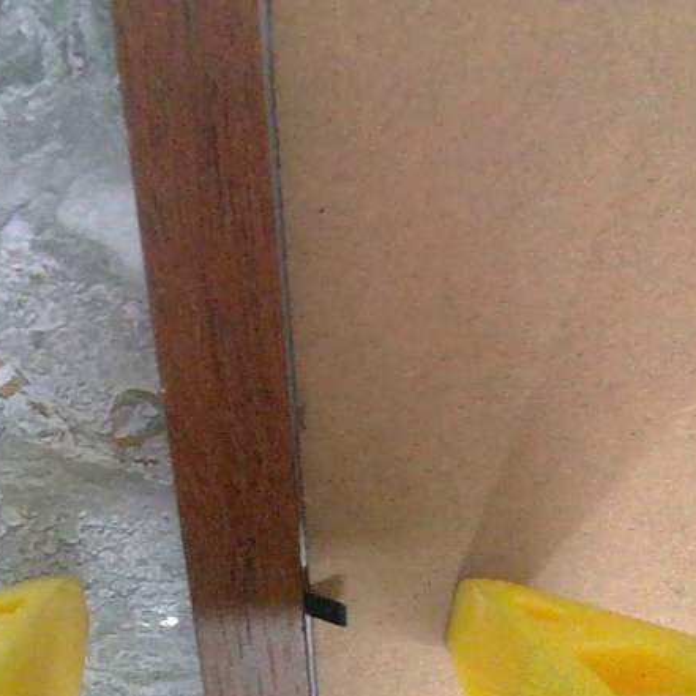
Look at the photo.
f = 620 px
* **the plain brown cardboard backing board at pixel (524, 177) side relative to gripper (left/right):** right
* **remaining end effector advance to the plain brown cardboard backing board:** 2 cm
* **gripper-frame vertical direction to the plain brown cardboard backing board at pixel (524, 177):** up
